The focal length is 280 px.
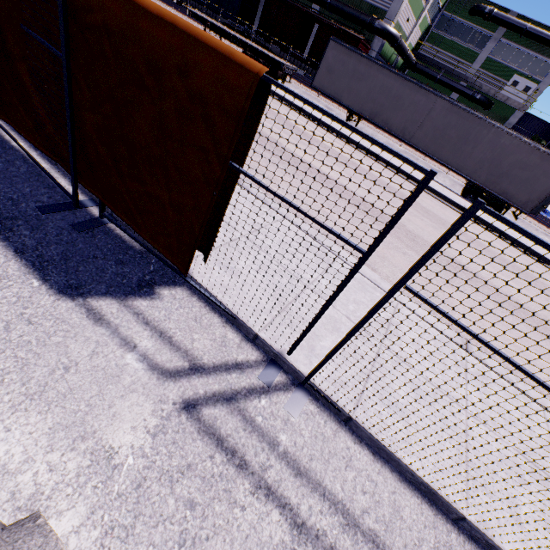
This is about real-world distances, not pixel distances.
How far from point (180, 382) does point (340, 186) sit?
26.1 feet

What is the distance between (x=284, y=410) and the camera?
2660 millimetres

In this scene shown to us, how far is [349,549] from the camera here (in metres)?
2.08

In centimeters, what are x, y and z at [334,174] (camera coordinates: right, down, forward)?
(206, -346, 951)

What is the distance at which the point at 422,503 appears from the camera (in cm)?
254

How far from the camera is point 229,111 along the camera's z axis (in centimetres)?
199

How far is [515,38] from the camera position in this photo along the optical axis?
33406 mm

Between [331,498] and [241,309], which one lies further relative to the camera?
[241,309]

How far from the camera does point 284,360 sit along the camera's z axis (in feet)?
9.62

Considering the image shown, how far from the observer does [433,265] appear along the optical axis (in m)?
7.16

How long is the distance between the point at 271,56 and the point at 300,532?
24.2m

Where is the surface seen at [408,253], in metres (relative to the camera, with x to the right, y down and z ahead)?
(3.42, -0.54, 7.04)

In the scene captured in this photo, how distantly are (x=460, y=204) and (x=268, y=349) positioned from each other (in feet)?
47.2

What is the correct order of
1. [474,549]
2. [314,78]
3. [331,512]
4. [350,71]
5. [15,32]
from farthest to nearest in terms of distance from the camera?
[314,78] > [350,71] > [15,32] > [474,549] > [331,512]

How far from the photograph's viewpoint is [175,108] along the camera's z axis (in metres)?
2.20

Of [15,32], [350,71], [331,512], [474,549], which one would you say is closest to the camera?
[331,512]

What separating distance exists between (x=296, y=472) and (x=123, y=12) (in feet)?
12.8

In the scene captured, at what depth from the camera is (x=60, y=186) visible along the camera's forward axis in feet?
11.5

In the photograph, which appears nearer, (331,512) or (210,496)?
(210,496)

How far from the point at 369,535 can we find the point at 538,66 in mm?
51972

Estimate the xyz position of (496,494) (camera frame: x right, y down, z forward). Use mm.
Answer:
(2208, 2191, 2744)

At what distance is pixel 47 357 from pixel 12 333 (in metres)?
0.36

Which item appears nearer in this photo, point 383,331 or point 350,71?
point 383,331
